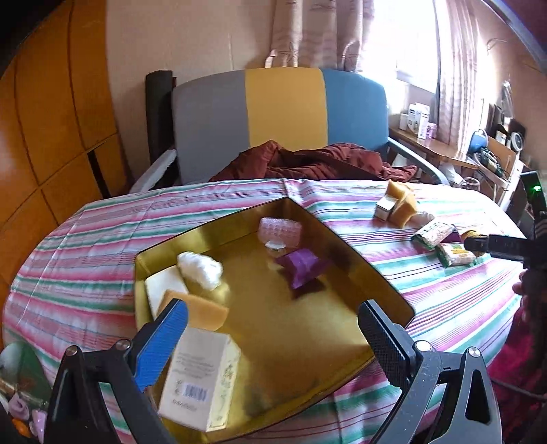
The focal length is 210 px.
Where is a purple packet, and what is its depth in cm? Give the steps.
Position in the image: (301, 266)
Edge pixels: (296, 250), (312, 280)
Size in pixels = sqrt((312 - 296)^2 + (280 - 250)^2) = 34 px
True size: about 4.7 cm
Distance from the camera = focal length * true size / size in pixels = 210 * 4.7 / 34 = 29.0 cm
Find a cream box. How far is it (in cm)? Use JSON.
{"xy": [202, 376], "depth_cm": 14.8}
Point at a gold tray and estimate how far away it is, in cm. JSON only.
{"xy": [335, 286], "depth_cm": 28.0}
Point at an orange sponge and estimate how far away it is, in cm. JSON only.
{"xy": [202, 311], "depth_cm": 20.0}
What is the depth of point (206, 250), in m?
0.341
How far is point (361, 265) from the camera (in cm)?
25.1
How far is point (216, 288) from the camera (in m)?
0.289
